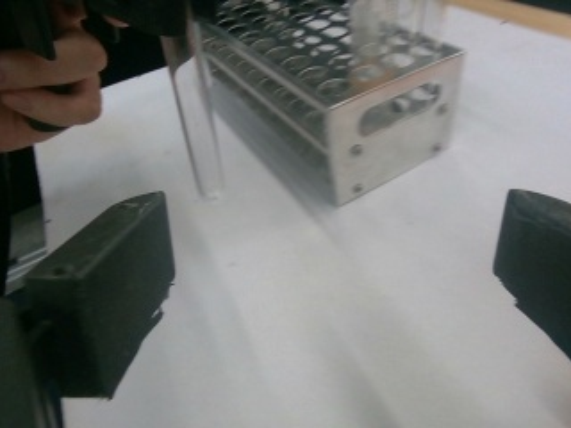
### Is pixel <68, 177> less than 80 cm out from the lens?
Yes.

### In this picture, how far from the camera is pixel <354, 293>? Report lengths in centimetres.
Looking through the camera, pixel <354, 293> is about 21.0 cm away.

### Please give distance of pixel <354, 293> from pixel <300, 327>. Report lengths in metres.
Pixel <354, 293> and pixel <300, 327> sit about 0.034 m from each other.

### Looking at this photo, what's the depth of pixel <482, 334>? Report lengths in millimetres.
Measured from the camera, pixel <482, 334> is 180 mm away.

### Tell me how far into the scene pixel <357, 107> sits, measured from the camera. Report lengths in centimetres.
From the lens, pixel <357, 107> is about 21.6 cm away.

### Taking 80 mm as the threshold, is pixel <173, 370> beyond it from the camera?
Yes.

